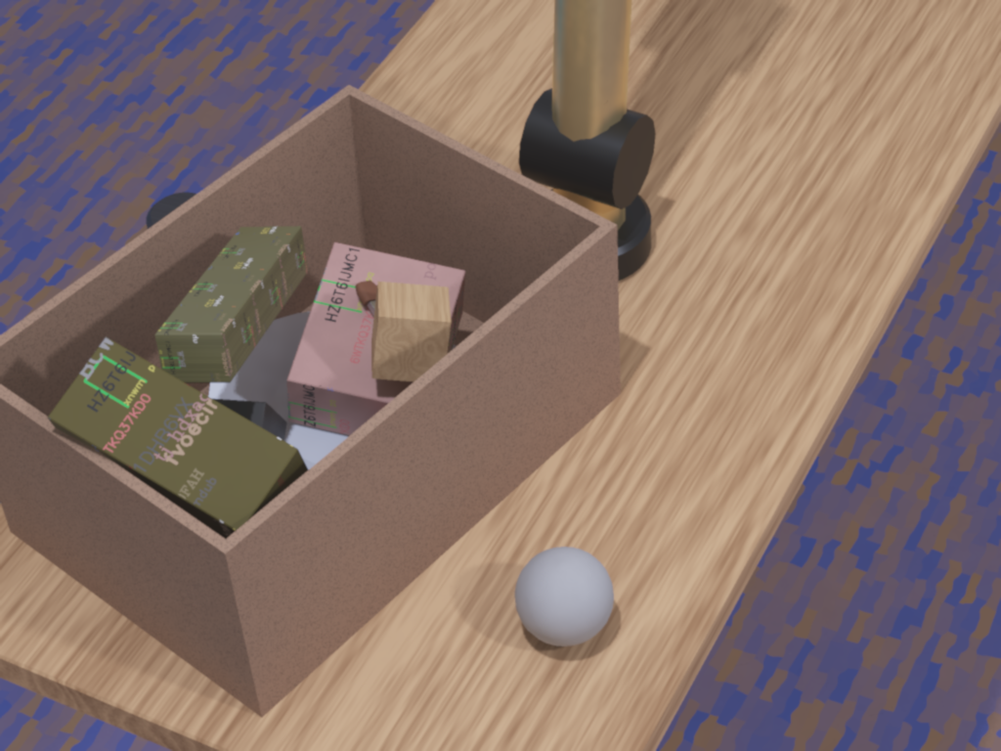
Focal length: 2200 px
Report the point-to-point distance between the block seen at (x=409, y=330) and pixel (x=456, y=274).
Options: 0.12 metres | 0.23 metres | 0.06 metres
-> 0.12 metres
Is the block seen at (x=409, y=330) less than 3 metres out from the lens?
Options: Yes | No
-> Yes
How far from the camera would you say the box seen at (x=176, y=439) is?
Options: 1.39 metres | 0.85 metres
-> 1.39 metres
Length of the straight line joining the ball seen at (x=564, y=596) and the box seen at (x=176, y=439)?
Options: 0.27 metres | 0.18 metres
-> 0.27 metres
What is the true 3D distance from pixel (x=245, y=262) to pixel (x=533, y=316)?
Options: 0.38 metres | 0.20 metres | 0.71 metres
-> 0.20 metres
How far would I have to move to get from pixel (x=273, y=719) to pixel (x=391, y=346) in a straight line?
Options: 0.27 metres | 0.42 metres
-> 0.27 metres
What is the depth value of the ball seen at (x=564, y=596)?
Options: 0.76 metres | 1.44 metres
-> 1.44 metres
